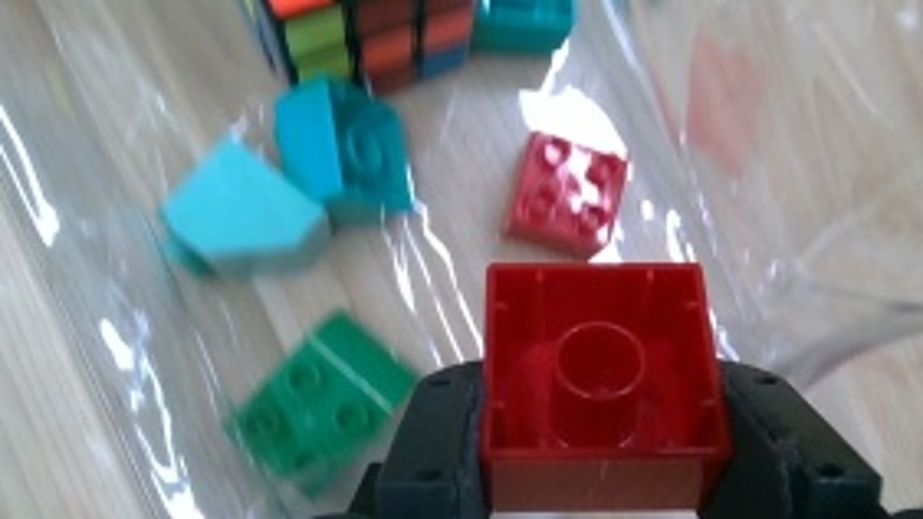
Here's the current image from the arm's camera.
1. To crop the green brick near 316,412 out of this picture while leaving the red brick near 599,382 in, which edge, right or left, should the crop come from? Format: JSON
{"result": "left"}
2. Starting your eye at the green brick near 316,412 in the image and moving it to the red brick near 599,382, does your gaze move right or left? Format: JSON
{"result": "right"}
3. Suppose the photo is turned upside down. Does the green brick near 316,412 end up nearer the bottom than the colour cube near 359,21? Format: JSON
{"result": "no"}
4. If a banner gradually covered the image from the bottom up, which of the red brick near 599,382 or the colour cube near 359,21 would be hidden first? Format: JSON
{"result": "the red brick"}
